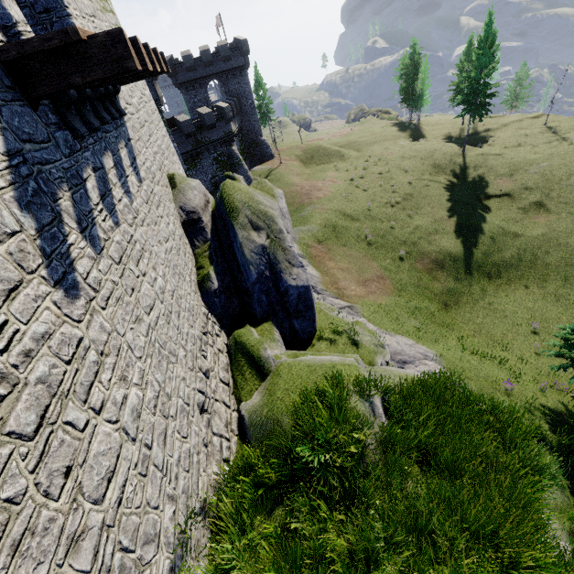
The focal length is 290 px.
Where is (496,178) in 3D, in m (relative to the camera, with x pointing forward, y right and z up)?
(36.10, 25.92, 13.38)

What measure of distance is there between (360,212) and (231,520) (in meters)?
30.6

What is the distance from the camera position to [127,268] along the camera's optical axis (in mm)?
6078

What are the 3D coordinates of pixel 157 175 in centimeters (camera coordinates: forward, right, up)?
(1067, -474, 408)

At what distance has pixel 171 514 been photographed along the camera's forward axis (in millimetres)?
4828

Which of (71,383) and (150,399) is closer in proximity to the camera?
(71,383)

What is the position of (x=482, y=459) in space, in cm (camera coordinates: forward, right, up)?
(652, 435, -382)

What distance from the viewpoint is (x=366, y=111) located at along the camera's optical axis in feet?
261

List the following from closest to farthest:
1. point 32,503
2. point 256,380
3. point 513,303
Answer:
1. point 32,503
2. point 256,380
3. point 513,303

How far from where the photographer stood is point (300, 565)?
473 centimetres

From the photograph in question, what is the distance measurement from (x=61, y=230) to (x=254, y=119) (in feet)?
159

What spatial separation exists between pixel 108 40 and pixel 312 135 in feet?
246

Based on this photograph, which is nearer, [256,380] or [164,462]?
[164,462]

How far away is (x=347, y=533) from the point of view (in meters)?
5.08

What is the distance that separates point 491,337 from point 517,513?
20.9m

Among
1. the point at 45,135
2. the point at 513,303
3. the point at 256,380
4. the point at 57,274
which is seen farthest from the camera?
the point at 513,303

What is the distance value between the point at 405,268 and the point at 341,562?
1022 inches

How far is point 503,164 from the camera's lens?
37682mm

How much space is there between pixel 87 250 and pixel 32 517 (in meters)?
3.63

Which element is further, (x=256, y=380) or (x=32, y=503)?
(x=256, y=380)

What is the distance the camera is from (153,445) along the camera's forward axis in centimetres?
495

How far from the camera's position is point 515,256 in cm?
2804

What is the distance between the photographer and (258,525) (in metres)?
5.71
